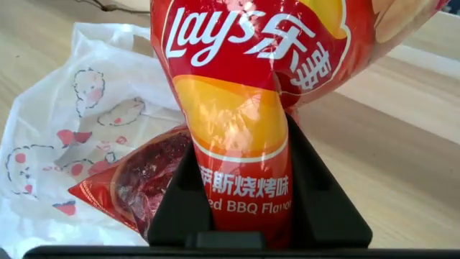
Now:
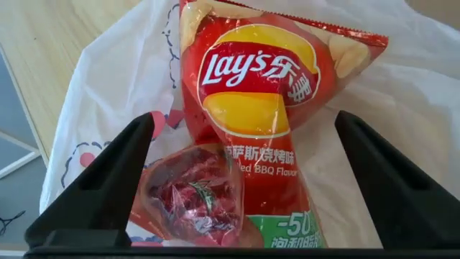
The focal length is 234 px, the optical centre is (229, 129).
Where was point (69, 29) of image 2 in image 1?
out of view
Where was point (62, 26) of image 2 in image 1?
out of view
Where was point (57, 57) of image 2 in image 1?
out of view
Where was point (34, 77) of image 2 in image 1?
out of view
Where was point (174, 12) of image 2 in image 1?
[77, 69]
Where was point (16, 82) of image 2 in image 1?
out of view
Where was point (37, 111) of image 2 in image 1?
out of view
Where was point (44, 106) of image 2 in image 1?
out of view
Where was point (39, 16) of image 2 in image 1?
out of view
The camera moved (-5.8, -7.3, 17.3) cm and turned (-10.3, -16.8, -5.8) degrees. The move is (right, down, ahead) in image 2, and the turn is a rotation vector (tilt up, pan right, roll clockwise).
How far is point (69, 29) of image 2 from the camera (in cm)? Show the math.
Match in image 1: out of view, so can't triangulate
Estimated depth ≈ 35.9 cm
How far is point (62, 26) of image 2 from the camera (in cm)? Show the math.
Match in image 1: out of view, so can't triangulate
Estimated depth ≈ 36.4 cm
